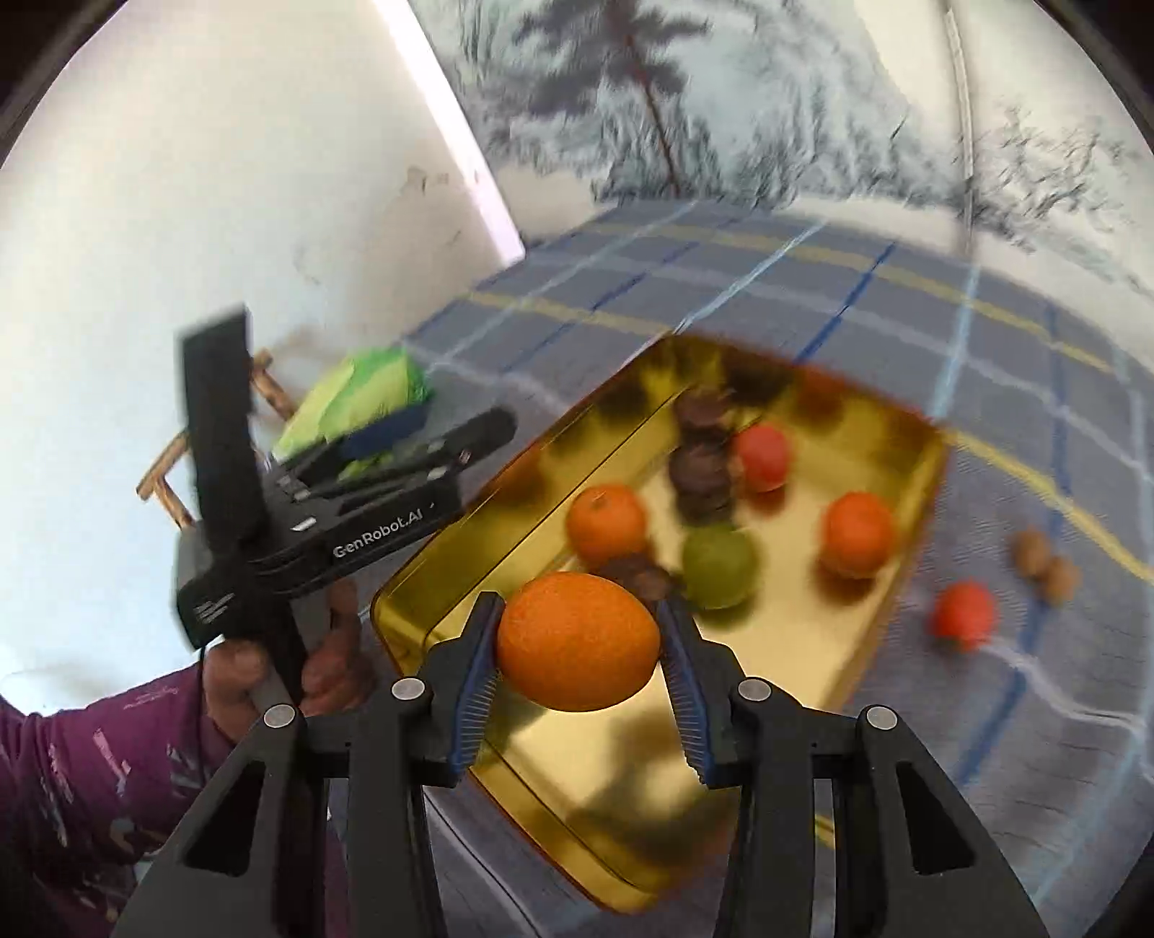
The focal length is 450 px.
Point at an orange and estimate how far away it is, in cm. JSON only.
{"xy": [578, 643], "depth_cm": 9.6}
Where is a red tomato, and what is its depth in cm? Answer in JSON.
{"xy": [763, 451], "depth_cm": 20.8}
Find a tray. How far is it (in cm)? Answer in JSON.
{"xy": [603, 789], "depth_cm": 15.4}
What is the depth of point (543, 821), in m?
0.13
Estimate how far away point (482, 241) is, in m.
1.03
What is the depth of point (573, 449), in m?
0.24
